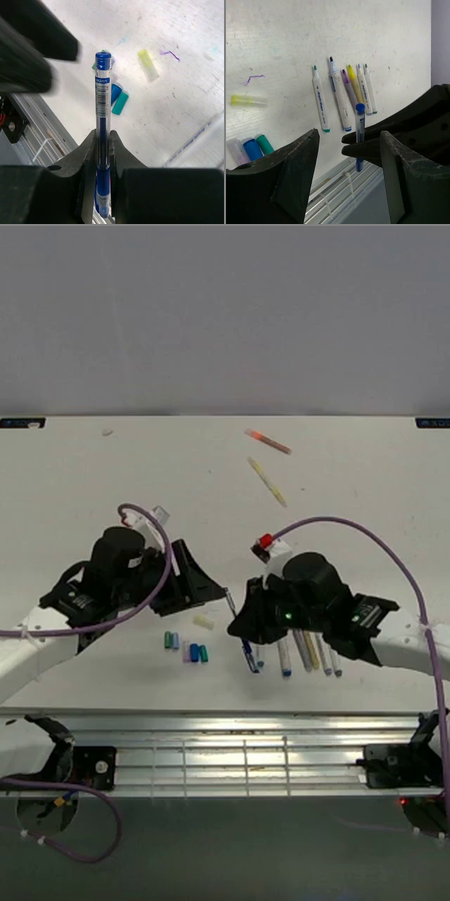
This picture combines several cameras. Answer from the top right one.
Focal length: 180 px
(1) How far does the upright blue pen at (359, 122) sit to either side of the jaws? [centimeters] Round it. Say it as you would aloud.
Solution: right: one centimetre
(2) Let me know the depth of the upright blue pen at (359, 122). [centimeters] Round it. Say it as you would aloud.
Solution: seventeen centimetres
